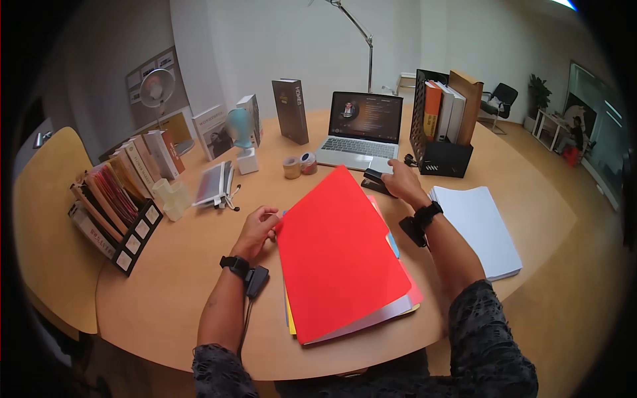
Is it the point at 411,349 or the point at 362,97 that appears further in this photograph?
the point at 362,97

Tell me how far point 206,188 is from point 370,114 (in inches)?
26.94

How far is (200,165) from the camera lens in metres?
0.801

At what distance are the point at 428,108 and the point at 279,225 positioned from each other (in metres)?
0.586

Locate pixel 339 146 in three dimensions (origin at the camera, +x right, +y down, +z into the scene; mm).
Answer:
(61, -210, 771)

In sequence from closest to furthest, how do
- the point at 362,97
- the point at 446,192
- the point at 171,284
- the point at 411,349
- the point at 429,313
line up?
the point at 411,349 → the point at 429,313 → the point at 171,284 → the point at 446,192 → the point at 362,97

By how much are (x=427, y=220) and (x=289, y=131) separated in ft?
2.275

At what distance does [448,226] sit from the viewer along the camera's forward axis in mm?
320

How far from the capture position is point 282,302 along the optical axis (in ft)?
1.206

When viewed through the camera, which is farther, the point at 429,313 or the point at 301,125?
the point at 301,125

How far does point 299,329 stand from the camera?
294 mm

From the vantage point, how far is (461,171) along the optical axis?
586 mm

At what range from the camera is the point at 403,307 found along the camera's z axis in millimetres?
308

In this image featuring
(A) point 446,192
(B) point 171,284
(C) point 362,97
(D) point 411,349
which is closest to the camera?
(D) point 411,349

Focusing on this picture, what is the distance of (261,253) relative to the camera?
0.462 metres

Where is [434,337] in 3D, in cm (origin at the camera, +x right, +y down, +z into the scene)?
(21.9, 26.9, 29.2)

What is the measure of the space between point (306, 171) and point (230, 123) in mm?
370

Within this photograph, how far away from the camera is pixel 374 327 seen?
1.033ft

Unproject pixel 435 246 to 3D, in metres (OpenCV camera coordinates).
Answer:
(0.202, 0.082, 0.327)

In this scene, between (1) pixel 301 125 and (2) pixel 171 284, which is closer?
(2) pixel 171 284

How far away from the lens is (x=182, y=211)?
22.52 inches

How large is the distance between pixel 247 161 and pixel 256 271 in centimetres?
42.6

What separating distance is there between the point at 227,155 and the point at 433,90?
0.845 meters
